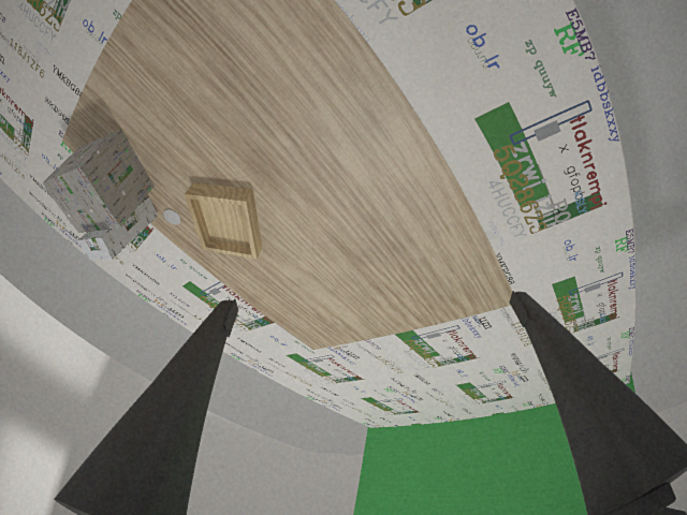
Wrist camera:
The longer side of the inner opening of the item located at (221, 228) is 7.4 centimeters.
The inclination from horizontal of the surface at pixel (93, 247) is 11°.
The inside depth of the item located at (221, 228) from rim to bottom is 1.4 centimeters.
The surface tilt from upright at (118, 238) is 0°.
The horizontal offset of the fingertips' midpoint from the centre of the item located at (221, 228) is 22.5 centimeters.
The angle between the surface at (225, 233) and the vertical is 90°.
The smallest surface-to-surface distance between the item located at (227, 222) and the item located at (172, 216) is 3.4 centimeters.
